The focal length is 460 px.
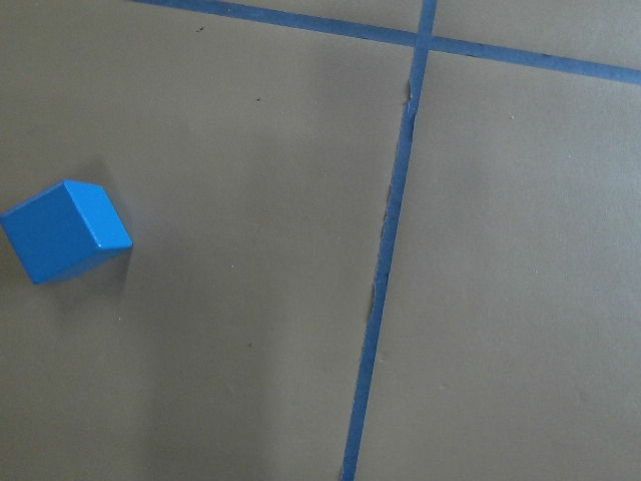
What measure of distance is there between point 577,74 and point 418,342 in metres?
0.222

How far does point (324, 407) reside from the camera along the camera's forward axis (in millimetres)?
336

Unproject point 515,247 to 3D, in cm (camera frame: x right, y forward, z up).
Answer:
(13.9, 33.2, -0.6)

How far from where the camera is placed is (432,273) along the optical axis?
33.3 centimetres

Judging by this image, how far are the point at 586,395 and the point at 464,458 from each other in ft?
0.325

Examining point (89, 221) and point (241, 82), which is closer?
point (89, 221)

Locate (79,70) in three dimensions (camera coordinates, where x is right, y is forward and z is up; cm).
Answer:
(-17.5, 33.4, 12.2)

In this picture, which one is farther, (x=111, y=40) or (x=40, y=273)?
(x=111, y=40)

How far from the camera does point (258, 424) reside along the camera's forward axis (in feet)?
1.104

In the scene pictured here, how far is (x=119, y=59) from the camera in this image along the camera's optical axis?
333 millimetres

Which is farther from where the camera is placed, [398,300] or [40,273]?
[398,300]

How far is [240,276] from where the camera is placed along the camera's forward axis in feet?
1.098

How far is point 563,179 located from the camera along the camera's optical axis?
0.330 metres

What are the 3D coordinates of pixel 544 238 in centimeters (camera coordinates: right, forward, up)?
(15.9, 33.1, 0.0)

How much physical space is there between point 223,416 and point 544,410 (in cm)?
23.2

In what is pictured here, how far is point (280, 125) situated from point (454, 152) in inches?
4.94

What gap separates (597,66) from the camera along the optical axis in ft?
1.076

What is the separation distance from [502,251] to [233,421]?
23.0cm

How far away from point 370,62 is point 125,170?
0.192 meters

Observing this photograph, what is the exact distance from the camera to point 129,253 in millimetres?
336

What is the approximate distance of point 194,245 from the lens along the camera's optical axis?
335mm
